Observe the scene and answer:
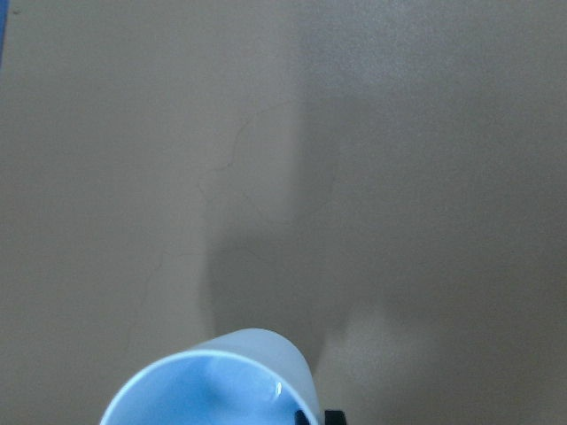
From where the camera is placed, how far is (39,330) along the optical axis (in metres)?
0.25

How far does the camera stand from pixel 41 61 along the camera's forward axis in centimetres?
26.1

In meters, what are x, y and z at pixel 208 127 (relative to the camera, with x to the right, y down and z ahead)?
(-0.044, -0.049, 0.240)

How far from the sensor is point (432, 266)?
21.5 cm

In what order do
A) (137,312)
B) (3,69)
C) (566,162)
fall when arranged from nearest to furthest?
(566,162) < (137,312) < (3,69)

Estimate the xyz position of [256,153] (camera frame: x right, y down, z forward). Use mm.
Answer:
(-16, -33, 234)

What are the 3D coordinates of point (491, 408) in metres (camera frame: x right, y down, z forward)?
(0.105, 0.101, 0.207)

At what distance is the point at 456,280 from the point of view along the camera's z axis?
21.3cm

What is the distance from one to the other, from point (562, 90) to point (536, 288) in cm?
10.2

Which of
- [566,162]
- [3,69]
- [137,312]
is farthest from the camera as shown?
[3,69]

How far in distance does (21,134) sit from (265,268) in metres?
0.18

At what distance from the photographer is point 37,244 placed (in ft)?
0.83

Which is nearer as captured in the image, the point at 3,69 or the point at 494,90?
the point at 494,90

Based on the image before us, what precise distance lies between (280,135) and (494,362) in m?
0.17

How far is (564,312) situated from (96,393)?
26.2cm

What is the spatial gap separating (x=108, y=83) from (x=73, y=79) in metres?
0.03

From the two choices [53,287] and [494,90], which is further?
[53,287]

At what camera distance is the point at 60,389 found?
0.25 meters

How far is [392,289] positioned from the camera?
0.715ft

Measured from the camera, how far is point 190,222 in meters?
0.24

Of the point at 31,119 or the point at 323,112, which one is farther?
the point at 31,119

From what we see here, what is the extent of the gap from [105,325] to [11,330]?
0.07 m

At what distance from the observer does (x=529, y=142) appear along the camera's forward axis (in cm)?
21.1
